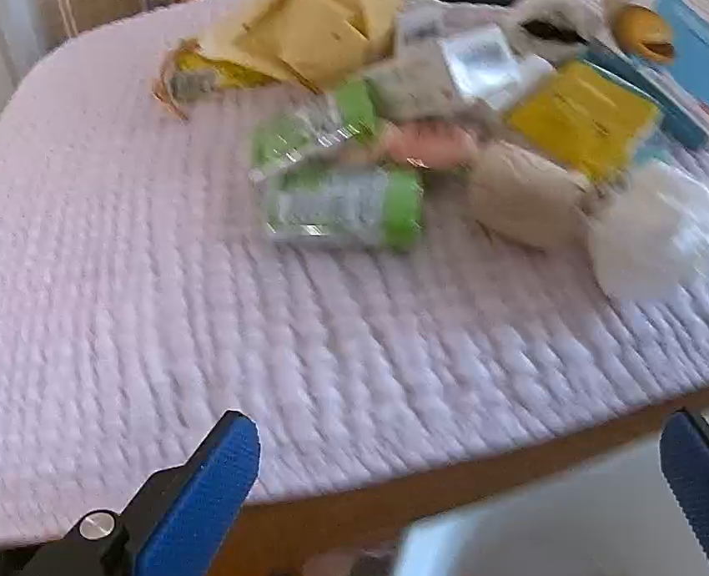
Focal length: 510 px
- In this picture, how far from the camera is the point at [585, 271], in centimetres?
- The depth is 19.7 centimetres.
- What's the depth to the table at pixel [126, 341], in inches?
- Close to 7.7 inches.
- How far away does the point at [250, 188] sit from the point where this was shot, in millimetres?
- 239 millimetres or so.
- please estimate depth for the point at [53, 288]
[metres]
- It's 0.214 metres away.
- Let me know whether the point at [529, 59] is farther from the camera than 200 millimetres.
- yep
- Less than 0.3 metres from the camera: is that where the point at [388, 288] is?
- yep
